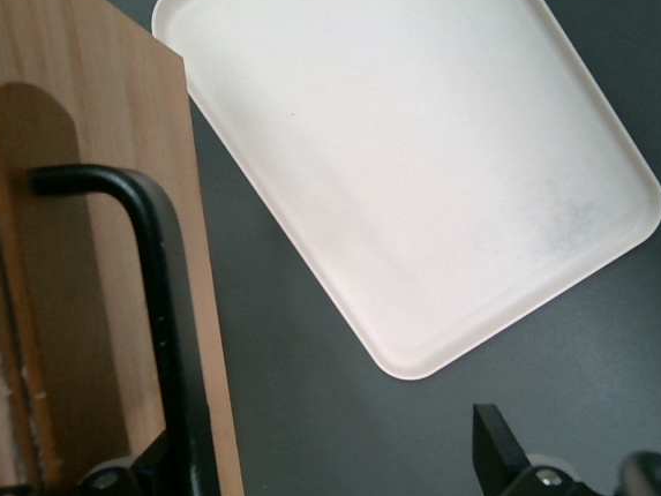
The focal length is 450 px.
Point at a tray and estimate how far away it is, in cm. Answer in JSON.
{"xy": [425, 133], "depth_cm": 36.0}
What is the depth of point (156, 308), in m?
0.113
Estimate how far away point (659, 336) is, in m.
0.368
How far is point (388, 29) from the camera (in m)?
0.352
